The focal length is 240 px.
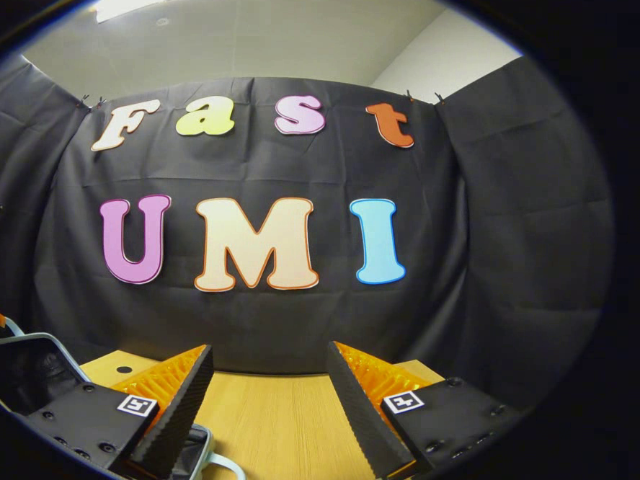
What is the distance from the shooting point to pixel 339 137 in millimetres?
778

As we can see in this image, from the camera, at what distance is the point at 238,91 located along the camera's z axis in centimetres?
72.2

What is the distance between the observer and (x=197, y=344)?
1.812 ft

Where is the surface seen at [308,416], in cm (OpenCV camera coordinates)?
(0.6, 48.9, 40.8)

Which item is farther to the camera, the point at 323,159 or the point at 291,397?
the point at 323,159

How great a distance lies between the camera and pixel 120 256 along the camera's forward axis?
1.665ft

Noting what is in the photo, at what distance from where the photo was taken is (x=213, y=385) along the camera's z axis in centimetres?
49.4

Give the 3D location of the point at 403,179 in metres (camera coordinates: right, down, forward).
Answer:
(0.322, -0.254, 0.801)

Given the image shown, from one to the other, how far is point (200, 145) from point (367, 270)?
28.63 inches

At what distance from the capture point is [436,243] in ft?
2.59

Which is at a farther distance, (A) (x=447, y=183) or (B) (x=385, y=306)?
(A) (x=447, y=183)

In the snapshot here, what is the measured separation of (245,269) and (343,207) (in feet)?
1.23

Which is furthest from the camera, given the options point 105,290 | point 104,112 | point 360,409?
point 104,112

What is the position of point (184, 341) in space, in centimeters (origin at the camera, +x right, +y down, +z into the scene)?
(-39.3, 35.8, 54.3)

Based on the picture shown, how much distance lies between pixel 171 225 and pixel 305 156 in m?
0.51

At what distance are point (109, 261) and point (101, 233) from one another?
119 millimetres

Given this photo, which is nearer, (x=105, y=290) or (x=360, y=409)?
(x=360, y=409)

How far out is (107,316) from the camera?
18.65 inches

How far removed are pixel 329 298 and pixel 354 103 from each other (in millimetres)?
891

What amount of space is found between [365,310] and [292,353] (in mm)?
268

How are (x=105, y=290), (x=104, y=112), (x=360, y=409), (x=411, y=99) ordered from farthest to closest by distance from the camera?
(x=411, y=99), (x=104, y=112), (x=105, y=290), (x=360, y=409)

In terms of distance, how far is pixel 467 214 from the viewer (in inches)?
33.26

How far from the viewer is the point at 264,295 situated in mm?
614
